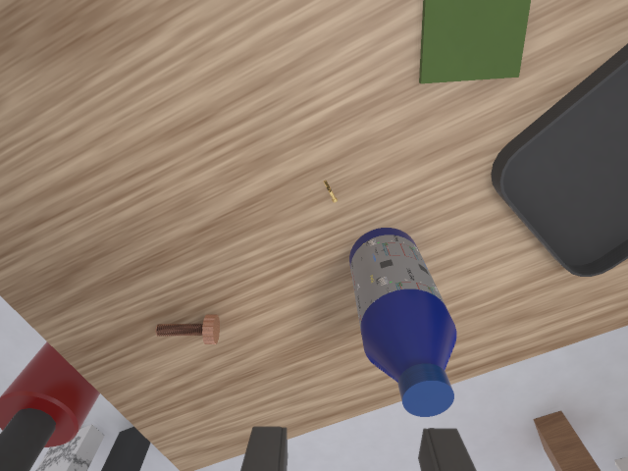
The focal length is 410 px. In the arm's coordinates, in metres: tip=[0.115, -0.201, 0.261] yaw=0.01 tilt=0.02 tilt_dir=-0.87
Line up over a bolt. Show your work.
Bolt: pixel (330, 191)
Where the gripper would land: (324, 157)
Gap right in the picture ≈ 0.005 m
Gap up in the picture ≈ -0.029 m
Picture right, in the arm's axes = (cos(yaw), sin(yaw)) = (cos(0.01), sin(0.01)) = (1.000, 0.010)
Picture up, in the arm's axes = (-sin(yaw), cos(yaw)) = (-0.010, 1.000)
Move = gap right × picture right + gap up × picture up = 0.005 × (1.000, 0.010) + (-0.029) × (-0.010, 1.000) = (0.005, -0.029) m
New position = tip + move = (0.115, -0.201) + (0.005, -0.029) = (0.120, -0.230) m
Distance to move = √(0.005² + (-0.029)²) = 0.029 m
Lined up before moving (within 0.02 m)? 0.029 ≥ 0.02, so no
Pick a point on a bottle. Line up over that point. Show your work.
Bottle: pixel (403, 319)
Where the gripper would land: (324, 157)
Gap right in the picture ≈ 0.048 m
Gap up in the picture ≈ -0.070 m
Picture right, in the arm's axes = (cos(yaw), sin(yaw)) = (cos(0.01), sin(0.01)) = (1.000, 0.010)
Picture up, in the arm's axes = (-sin(yaw), cos(yaw)) = (-0.010, 1.000)
Move = gap right × picture right + gap up × picture up = 0.048 × (1.000, 0.010) + (-0.070) × (-0.010, 1.000) = (0.049, -0.070) m
New position = tip + move = (0.115, -0.201) + (0.049, -0.070) = (0.164, -0.271) m
Distance to move = √(0.049² + (-0.070)²) = 0.085 m
Lined up before moving (within 0.02 m)? 0.085 ≥ 0.02, so no
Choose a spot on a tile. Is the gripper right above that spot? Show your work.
Tile: pixel (472, 39)
Where the gripper would land: (324, 157)
Gap right in the picture ≈ 0.104 m
Gap up in the picture ≈ 0.088 m
Picture right, in the arm's axes = (cos(yaw), sin(yaw)) = (cos(0.01), sin(0.01)) = (1.000, 0.010)
Picture up, in the arm's axes = (-sin(yaw), cos(yaw)) = (-0.010, 1.000)
Move = gap right × picture right + gap up × picture up = 0.104 × (1.000, 0.010) + 0.088 × (-0.010, 1.000) = (0.103, 0.089) m
New position = tip + move = (0.115, -0.201) + (0.103, 0.089) = (0.218, -0.112) m
Distance to move = √(0.103² + 0.089²) = 0.136 m
Lined up (within 0.02 m)? 0.136 ≥ 0.02, so no
